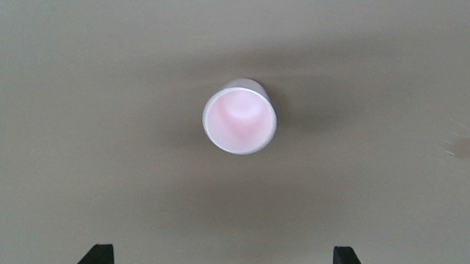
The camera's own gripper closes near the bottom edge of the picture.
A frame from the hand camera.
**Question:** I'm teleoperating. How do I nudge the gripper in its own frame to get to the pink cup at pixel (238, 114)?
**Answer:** Left 0.1 in, up 1.4 in, forward 12.0 in

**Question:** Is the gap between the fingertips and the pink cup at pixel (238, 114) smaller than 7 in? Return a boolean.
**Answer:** False

